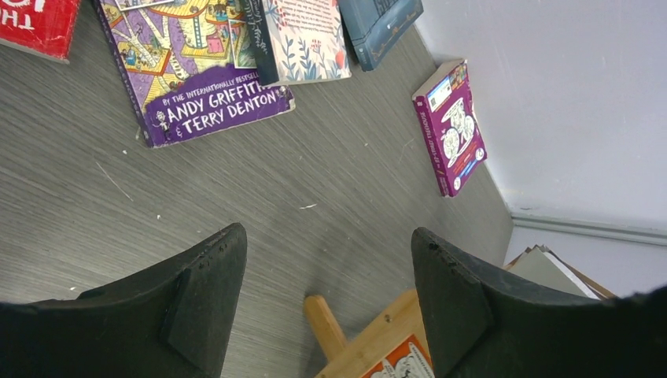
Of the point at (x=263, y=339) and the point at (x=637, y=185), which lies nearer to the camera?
the point at (x=263, y=339)

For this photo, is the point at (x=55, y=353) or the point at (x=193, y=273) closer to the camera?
the point at (x=55, y=353)

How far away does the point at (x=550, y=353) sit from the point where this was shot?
5.6 cm

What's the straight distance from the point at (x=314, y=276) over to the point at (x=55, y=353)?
35.9 cm

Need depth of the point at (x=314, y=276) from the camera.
40.1 cm

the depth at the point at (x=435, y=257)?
11.3 cm

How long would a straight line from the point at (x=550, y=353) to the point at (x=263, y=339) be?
34.4 cm

